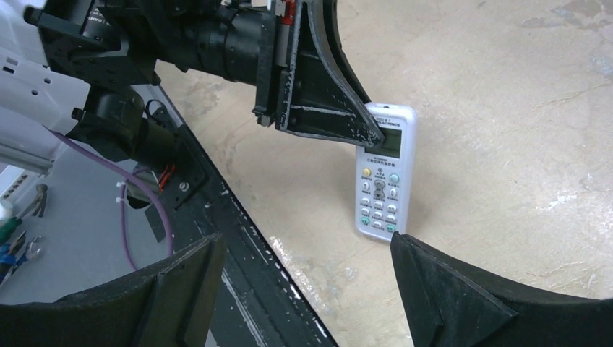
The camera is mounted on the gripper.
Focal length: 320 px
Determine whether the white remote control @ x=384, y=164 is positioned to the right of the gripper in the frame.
yes
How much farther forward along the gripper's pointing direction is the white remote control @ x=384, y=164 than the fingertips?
roughly 4.2 in
